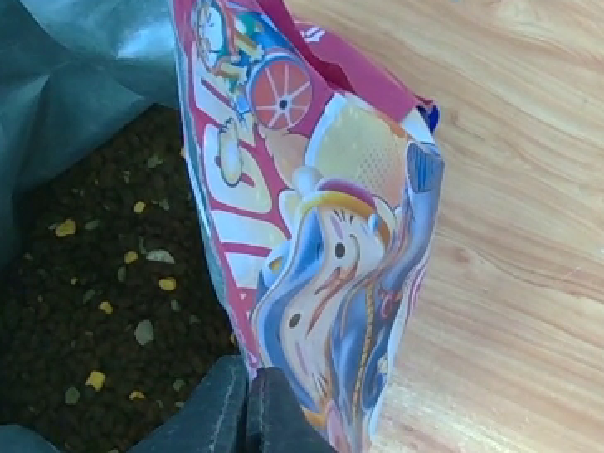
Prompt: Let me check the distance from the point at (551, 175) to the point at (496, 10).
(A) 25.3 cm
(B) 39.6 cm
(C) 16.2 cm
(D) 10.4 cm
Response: D

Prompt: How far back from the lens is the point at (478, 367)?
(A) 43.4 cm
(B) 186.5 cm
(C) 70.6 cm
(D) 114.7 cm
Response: A

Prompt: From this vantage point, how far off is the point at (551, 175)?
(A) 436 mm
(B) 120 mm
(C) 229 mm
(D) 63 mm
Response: A

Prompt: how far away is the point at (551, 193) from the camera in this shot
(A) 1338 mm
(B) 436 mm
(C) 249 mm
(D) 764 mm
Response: B

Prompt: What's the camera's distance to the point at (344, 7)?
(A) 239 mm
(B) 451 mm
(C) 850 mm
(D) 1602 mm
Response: B

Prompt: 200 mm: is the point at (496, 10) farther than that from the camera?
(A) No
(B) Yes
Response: B

